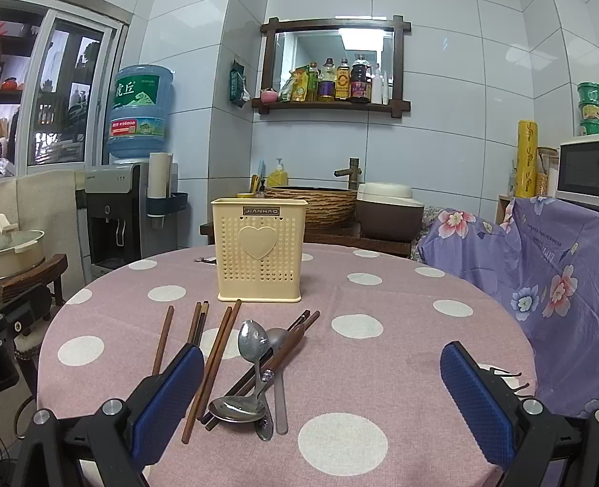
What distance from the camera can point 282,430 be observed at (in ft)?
0.662

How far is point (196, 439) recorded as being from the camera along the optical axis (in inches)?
7.26

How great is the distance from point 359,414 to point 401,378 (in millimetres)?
74

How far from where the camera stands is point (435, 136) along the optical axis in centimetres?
122.9

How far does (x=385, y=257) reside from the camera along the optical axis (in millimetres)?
729

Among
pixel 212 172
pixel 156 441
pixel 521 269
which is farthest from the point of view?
pixel 212 172

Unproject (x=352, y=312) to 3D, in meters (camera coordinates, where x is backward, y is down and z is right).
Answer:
(-0.424, 0.102, 0.079)

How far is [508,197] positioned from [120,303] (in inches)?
57.53

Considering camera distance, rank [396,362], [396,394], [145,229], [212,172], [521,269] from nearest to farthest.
[396,394], [396,362], [521,269], [145,229], [212,172]

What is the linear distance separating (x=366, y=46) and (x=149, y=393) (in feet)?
5.252

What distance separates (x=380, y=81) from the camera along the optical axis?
117.1 centimetres

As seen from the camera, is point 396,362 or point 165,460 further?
point 396,362

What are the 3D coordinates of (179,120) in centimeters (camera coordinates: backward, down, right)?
(-111.5, -52.8, -52.0)

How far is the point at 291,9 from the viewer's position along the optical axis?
1251mm

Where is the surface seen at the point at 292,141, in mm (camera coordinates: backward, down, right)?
(-1413, -512, -42)

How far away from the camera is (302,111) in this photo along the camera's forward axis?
136.9cm

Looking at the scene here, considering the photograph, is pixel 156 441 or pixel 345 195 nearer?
pixel 156 441

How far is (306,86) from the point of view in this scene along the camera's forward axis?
49.55 inches

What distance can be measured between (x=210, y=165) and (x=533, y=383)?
1207 millimetres

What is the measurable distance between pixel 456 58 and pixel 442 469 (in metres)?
1.602

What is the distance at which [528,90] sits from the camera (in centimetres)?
101.9

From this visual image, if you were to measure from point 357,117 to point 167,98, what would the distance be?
870 millimetres

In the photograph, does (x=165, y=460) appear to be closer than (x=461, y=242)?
Yes
